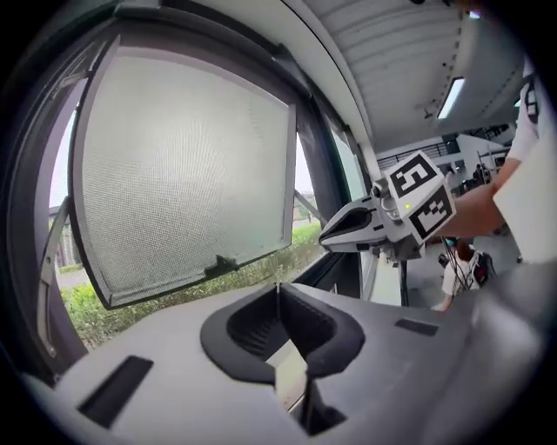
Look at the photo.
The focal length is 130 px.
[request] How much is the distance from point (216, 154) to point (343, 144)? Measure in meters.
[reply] About 1.543 m.
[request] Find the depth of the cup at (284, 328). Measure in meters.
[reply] This photo doesn't show any cup.
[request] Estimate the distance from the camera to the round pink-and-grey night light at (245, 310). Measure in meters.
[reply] I'd need a view that shows the round pink-and-grey night light, and this one doesn't.
